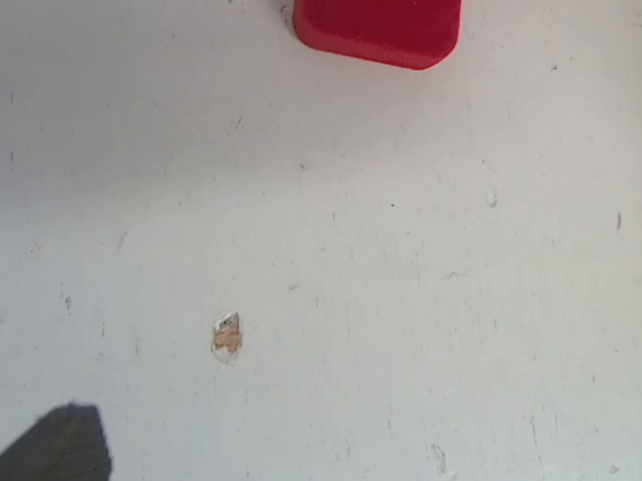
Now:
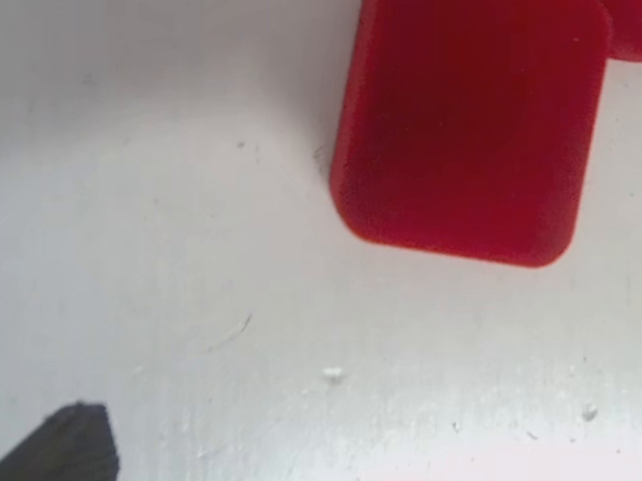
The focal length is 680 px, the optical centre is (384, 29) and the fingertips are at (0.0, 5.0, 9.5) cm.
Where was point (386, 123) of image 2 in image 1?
out of view
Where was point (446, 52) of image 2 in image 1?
out of view
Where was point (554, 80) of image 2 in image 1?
out of view
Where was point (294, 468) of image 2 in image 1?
[277, 232]
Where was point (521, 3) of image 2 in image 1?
out of view
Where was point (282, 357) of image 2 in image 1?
[264, 149]
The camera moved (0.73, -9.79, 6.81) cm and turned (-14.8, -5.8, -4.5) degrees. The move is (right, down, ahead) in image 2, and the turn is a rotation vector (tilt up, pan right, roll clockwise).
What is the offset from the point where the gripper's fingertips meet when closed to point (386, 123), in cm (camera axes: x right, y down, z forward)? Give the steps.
Same point in image 1: out of view, so can't triangulate
Depth: about 14.8 cm
Right of the camera: about 0.0 cm
Down from the camera: about 1.9 cm
From the fingertips = (right, down, depth) - fingertips = (0.0, 1.9, 14.8) - (0.0, 5.0, 9.5) = (0.0, -3.1, 5.3) cm
If I closed now, would that point be between the fingertips? no
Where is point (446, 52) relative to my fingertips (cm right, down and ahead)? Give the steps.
Same point in image 1: out of view, so can't triangulate
Depth: about 15.1 cm
Right of the camera = (x - centre x) * depth / focal length = (446 - 384) * 15.1 / 680 = 1.4 cm
Down from the camera = (y - centre y) * depth / focal length = (52 - 29) * 15.1 / 680 = 0.5 cm
From the fingertips = (right, down, depth) - fingertips = (1.4, 0.5, 15.1) - (0.0, 5.0, 9.5) = (1.4, -4.5, 5.6) cm
If I closed now, would that point be between the fingertips? no
